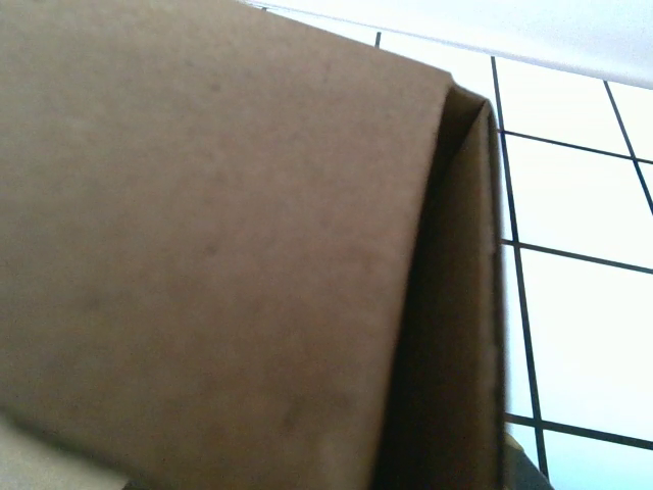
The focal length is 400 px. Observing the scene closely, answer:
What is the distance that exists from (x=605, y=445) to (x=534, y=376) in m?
0.040

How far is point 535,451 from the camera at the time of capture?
17.6 cm

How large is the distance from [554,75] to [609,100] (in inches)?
1.90

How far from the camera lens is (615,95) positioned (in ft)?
1.093

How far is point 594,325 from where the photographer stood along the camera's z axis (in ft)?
0.700

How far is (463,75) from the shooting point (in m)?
0.322

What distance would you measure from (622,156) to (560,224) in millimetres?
99

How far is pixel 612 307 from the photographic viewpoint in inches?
8.69

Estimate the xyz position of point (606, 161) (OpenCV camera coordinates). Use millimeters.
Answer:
(202, -63, 287)

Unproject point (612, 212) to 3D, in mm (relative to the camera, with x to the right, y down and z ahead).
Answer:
(187, -24, 260)

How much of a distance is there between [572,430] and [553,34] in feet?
1.112

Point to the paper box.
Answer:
(224,254)

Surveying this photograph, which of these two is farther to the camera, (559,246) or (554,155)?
(554,155)

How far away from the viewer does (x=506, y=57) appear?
0.374 m

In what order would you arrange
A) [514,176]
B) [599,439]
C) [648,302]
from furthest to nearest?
[514,176]
[648,302]
[599,439]

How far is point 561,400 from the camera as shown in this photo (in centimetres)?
18.9

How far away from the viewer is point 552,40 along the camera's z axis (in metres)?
0.361

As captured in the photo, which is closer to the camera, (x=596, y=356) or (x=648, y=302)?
(x=596, y=356)
